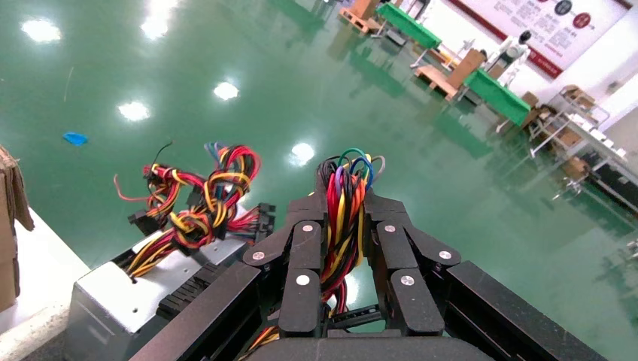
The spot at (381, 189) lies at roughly 2.4 m from the camera.
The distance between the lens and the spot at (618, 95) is 5.2 m.
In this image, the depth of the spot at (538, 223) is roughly 3.6 m.
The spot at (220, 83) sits 2.2 m from the camera.
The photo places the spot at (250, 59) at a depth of 2.7 m.
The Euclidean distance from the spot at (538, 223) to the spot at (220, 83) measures 3.6 m.
